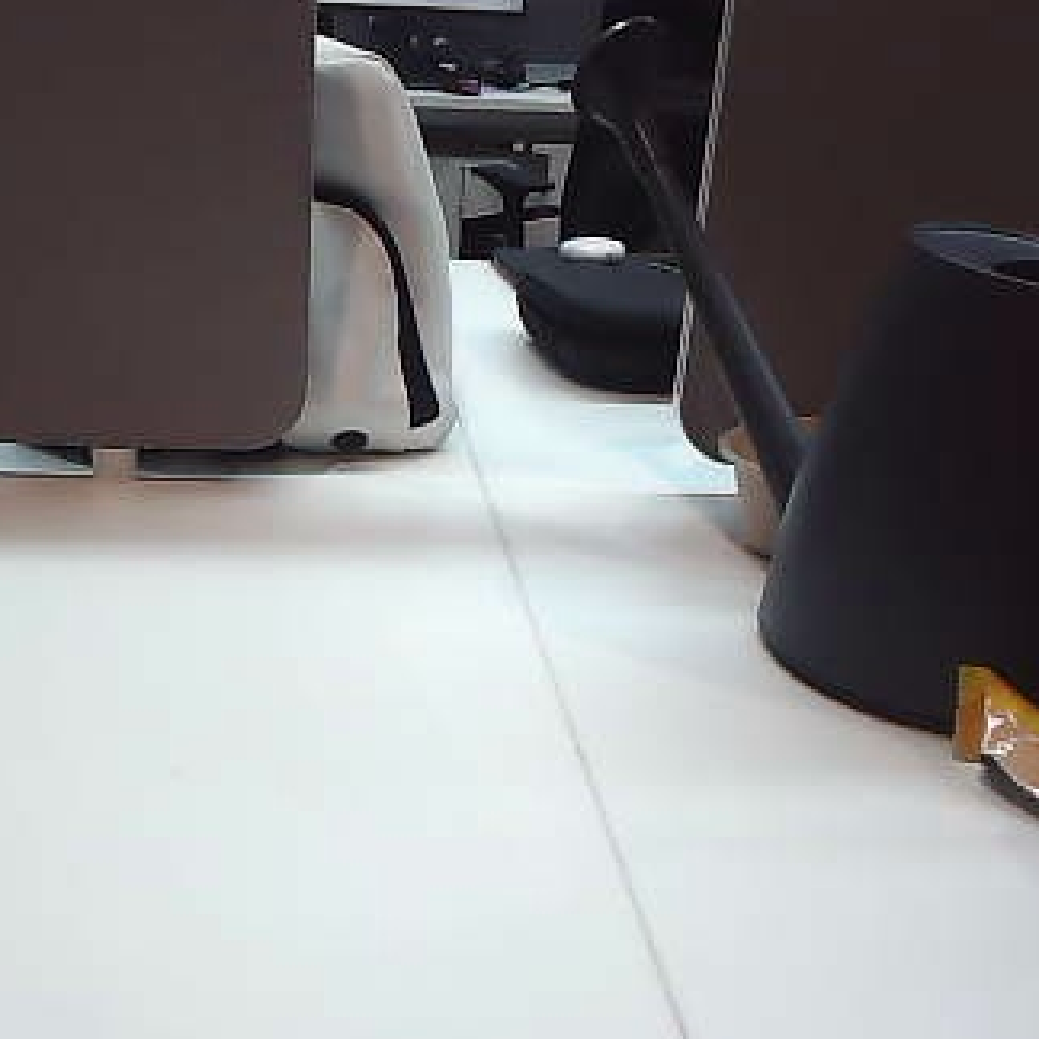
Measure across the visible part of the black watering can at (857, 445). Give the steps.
Real span ≈ 17.6 cm
Edge pixels: (760, 628), (974, 226)
Apparent span = √((974 - 760)² + (628 - 226)²) = 455 px
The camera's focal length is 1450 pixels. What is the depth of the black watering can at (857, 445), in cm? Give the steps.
Depth = focal length · real span / apparent span = 1450 · 17.6 / 455 = 56.1 cm
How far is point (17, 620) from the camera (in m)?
0.602
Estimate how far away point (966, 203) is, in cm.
70.5
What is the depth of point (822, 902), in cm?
44.3
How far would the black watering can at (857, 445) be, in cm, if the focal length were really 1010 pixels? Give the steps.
Depth = focal length · real span / apparent span = 1010 · 17.6 / 455 = 39.1 cm
